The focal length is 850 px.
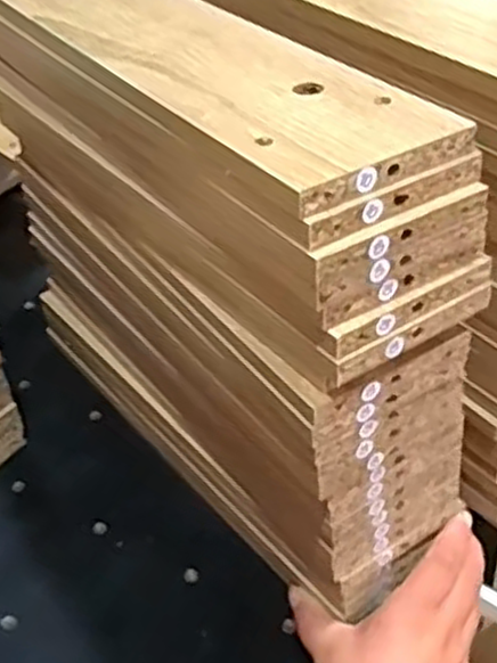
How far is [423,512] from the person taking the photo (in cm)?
46.6

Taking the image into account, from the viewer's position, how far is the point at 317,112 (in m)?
0.37

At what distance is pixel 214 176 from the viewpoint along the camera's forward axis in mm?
363

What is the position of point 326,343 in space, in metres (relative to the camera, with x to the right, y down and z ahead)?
(0.032, 0.005, 0.346)

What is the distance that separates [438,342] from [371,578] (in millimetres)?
158

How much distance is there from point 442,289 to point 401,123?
0.07 meters

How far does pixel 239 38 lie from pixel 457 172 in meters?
0.16

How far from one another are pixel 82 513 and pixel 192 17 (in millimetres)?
323

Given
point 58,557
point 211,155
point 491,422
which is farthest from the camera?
point 58,557

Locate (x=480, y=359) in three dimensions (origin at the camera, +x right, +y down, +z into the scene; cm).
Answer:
(13.4, 1.6, 48.5)

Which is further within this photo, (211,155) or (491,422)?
(491,422)

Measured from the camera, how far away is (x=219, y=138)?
0.35m

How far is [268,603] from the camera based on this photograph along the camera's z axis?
51.1 cm

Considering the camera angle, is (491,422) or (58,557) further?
(58,557)

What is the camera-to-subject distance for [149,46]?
444 millimetres

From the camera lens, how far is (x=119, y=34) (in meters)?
0.46

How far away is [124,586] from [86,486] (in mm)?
89

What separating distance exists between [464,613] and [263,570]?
0.13 meters

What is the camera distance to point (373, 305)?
0.35 meters

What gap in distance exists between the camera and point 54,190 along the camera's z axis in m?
0.61

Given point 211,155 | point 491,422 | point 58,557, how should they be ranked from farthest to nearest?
1. point 58,557
2. point 491,422
3. point 211,155

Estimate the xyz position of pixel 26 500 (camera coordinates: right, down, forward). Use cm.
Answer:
(-15.3, 11.8, 59.0)
